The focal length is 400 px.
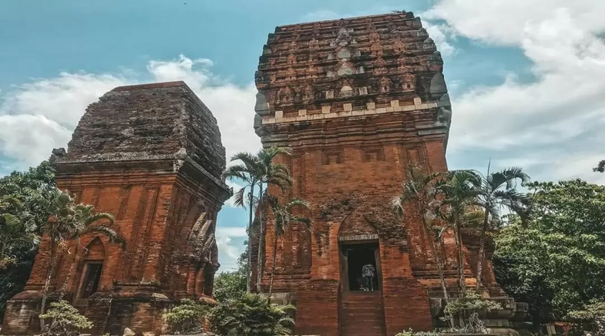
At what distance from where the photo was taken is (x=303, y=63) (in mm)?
16078

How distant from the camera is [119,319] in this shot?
494 inches

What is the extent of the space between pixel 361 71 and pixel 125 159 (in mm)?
9765

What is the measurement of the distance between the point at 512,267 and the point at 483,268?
26.9 ft

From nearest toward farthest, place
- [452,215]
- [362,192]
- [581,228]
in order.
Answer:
[452,215] < [362,192] < [581,228]

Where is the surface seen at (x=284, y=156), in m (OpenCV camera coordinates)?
(-0.62, -0.40, 14.08)

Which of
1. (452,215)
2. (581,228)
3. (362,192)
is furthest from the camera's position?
(581,228)

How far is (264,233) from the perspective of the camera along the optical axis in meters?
13.1

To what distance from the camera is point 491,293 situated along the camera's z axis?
1159 cm

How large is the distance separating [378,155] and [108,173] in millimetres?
10404

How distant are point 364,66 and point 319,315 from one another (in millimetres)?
9446

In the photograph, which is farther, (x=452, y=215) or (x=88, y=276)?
(x=88, y=276)

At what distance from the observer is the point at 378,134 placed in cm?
1414

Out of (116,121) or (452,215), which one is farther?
(116,121)

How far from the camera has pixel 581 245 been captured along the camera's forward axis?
15.4 meters

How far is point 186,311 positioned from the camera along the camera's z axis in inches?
427

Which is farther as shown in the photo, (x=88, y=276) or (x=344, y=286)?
(x=88, y=276)

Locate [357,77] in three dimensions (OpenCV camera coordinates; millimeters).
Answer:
(2116, -3469, 15359)

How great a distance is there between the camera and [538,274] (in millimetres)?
17281

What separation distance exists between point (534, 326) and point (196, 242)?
16.1 metres

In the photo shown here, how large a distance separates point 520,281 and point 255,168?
14445 millimetres

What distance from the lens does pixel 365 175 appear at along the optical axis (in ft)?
44.0

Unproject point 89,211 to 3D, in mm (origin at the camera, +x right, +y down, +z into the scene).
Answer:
(-7013, 1428, 13180)
